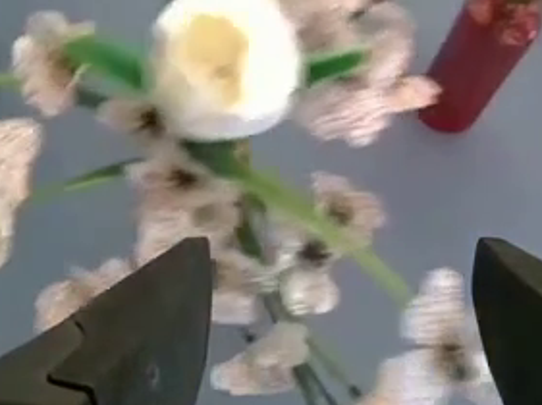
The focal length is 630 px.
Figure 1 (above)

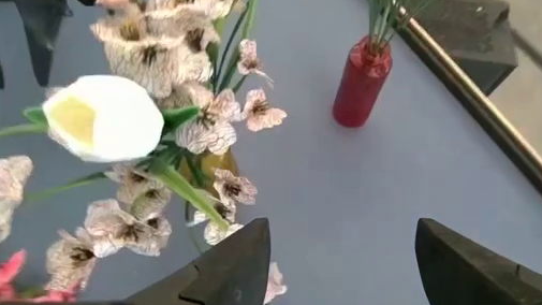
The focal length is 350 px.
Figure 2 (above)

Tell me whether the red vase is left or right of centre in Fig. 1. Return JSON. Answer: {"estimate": "right"}
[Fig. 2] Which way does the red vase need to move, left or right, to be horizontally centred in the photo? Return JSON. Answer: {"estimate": "left"}
